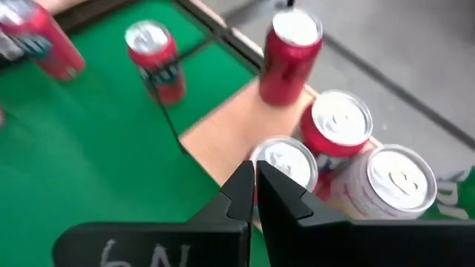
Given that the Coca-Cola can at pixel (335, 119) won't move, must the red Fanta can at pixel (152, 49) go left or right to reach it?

Right.

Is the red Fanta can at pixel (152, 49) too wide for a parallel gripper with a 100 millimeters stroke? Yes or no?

No.

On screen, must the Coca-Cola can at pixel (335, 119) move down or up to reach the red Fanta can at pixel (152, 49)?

Up.

